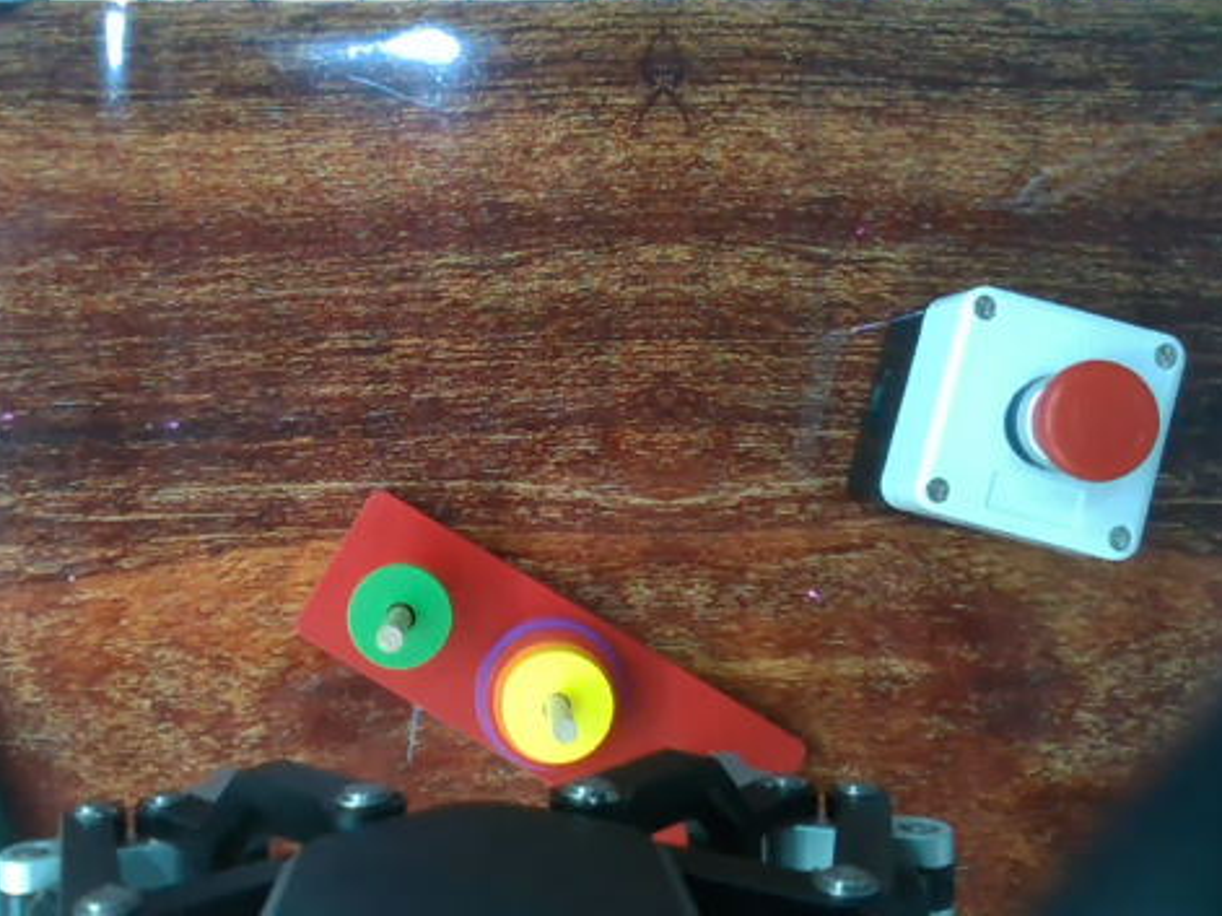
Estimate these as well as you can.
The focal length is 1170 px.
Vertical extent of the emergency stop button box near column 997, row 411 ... 10 cm
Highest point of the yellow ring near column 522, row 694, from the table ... 4 cm
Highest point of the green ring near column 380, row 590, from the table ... 4 cm
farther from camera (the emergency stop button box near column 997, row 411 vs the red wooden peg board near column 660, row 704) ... the red wooden peg board
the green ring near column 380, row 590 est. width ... 3 cm
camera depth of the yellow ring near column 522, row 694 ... 38 cm
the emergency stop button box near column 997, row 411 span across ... 7 cm
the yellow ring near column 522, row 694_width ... 4 cm
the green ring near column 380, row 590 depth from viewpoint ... 37 cm
